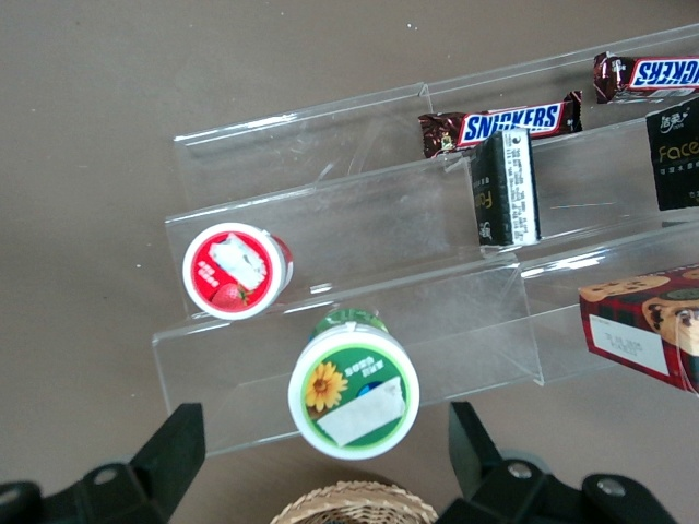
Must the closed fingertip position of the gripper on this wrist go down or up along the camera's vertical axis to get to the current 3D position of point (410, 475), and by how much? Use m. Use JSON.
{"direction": "down", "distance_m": 0.157}

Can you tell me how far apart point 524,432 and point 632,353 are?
9.38 inches

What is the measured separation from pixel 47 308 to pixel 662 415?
61.6 centimetres

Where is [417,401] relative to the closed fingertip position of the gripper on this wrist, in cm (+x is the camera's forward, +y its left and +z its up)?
(2.0, -3.6, -0.4)

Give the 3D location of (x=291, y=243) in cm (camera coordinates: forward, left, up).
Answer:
(32.5, 4.9, 1.4)

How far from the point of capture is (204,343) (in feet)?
0.833

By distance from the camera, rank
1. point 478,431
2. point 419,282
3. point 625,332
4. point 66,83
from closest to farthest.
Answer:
1. point 478,431
2. point 625,332
3. point 419,282
4. point 66,83

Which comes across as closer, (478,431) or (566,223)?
(478,431)

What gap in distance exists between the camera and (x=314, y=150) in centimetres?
40.5

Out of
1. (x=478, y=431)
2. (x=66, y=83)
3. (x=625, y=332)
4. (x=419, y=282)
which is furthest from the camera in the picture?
(x=66, y=83)

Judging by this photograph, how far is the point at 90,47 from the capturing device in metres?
0.395

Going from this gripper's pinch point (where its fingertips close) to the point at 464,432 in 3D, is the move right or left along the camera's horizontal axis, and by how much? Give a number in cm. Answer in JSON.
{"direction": "right", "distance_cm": 4.0}

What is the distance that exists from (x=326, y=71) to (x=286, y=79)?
39 millimetres

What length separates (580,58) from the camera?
0.413m

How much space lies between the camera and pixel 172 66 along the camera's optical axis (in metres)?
0.399

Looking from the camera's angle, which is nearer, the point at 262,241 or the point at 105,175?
the point at 262,241

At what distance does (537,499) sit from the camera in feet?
0.286

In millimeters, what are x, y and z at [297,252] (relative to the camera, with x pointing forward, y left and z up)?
(326, 44, 8)

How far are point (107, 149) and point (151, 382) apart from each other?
8.97 inches

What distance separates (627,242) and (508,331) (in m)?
0.093

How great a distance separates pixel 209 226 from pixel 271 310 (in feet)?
0.335

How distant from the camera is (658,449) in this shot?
423 mm

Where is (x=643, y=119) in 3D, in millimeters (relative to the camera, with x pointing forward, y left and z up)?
(324, -225, 111)

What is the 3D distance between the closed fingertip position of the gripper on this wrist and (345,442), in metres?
0.029

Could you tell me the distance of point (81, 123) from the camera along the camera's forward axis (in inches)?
15.61

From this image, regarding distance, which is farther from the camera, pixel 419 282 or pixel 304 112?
pixel 304 112

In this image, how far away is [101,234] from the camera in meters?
0.399
